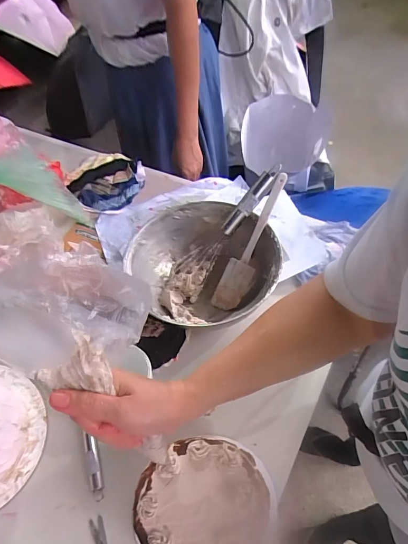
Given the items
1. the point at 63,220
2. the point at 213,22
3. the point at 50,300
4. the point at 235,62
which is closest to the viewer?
the point at 50,300

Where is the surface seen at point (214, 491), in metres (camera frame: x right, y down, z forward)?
(0.010, 0.257, 0.350)

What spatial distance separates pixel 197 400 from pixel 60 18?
2.178 meters

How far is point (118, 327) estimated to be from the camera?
0.310 meters

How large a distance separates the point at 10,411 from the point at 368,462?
1.607 ft

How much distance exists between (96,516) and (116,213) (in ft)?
1.807

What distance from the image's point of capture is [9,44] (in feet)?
6.596

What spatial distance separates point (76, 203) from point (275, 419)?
0.518 m

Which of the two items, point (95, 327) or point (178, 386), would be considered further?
point (178, 386)

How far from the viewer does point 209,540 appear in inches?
12.53

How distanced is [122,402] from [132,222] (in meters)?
0.506

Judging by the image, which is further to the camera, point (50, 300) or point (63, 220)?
point (63, 220)

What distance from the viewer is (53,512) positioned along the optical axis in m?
0.425

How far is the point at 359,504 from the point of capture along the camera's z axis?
0.891m

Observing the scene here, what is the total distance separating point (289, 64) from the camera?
1328 mm

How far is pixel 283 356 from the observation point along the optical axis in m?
0.327

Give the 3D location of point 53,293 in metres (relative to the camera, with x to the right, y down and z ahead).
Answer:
(-0.110, 0.023, 0.270)

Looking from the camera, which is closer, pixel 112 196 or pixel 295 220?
pixel 295 220

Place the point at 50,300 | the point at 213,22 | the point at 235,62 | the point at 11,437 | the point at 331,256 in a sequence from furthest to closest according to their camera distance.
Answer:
the point at 235,62, the point at 213,22, the point at 331,256, the point at 11,437, the point at 50,300

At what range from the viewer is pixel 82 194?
77.9 cm

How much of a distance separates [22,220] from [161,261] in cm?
24.3

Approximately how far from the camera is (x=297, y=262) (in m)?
0.624

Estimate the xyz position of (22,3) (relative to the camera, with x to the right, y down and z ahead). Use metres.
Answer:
(-0.729, -1.022, 1.854)
